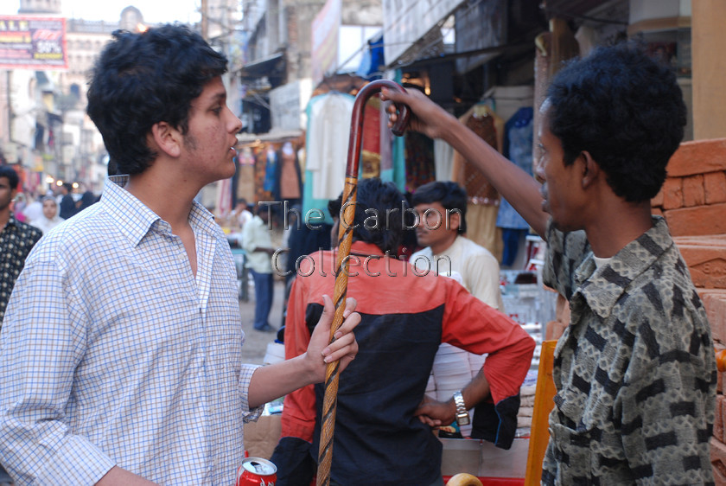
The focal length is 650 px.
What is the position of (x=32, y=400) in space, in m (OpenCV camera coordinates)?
(-0.70, 0.33, 1.36)

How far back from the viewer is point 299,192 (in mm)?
14797

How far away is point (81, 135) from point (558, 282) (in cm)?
8501

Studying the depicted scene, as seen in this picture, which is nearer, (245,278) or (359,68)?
(359,68)

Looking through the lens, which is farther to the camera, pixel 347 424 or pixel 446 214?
pixel 446 214

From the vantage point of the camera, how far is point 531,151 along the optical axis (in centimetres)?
701

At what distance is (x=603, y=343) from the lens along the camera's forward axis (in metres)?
1.41

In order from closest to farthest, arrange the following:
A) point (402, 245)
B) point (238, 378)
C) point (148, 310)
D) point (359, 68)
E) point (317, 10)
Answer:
1. point (148, 310)
2. point (238, 378)
3. point (402, 245)
4. point (359, 68)
5. point (317, 10)

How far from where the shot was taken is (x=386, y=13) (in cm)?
852

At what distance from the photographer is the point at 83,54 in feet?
261

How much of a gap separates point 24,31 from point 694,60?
104 feet

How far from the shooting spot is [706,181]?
2.80 metres

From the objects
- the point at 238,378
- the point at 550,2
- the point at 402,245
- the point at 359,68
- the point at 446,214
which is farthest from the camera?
the point at 359,68

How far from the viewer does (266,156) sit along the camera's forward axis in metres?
15.3

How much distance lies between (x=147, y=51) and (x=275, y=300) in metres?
13.5

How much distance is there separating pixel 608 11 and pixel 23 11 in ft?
239

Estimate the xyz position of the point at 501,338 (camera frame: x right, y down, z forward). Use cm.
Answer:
(60, 42, 281)

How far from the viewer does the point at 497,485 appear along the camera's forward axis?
2971 millimetres

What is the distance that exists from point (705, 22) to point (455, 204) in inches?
69.8

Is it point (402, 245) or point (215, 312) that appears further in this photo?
point (402, 245)

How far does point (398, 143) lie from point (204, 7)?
11.1 metres

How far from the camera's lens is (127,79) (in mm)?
1605

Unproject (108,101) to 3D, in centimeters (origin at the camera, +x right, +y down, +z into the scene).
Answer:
(-63, -35, 160)
